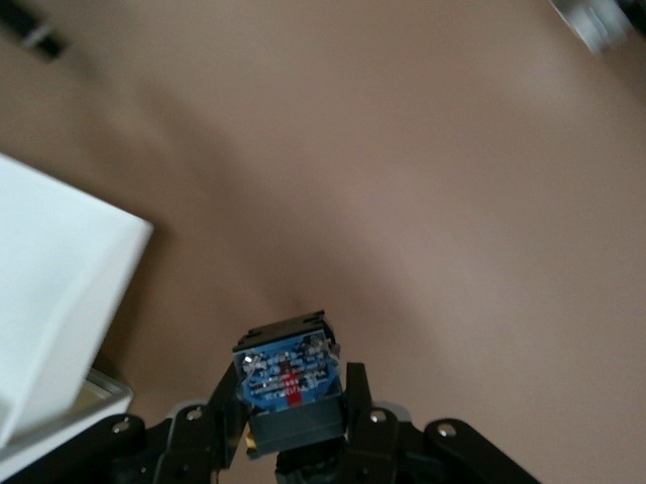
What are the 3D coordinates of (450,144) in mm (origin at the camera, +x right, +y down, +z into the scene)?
(118, -94, 369)

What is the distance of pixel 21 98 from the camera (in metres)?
0.454

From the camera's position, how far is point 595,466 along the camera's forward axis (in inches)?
13.13

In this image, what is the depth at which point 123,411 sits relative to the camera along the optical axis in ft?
1.335

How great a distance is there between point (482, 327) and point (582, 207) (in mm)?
139

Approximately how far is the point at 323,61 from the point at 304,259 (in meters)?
0.203

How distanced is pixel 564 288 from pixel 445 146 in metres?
0.167

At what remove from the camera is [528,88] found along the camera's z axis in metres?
0.360

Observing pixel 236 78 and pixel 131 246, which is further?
pixel 236 78

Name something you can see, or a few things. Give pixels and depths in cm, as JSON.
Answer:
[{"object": "blue label", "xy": [286, 375], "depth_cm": 13.3}]

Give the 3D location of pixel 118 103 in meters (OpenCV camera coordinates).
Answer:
(-0.231, -0.157, 0.432)

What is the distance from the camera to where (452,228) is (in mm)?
365

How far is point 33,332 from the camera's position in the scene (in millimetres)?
339

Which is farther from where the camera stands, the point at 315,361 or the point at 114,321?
the point at 114,321

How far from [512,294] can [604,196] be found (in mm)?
119

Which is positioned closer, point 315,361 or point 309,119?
point 315,361

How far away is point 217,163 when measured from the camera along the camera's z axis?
40.8 centimetres

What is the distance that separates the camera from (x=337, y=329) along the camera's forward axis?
378 millimetres
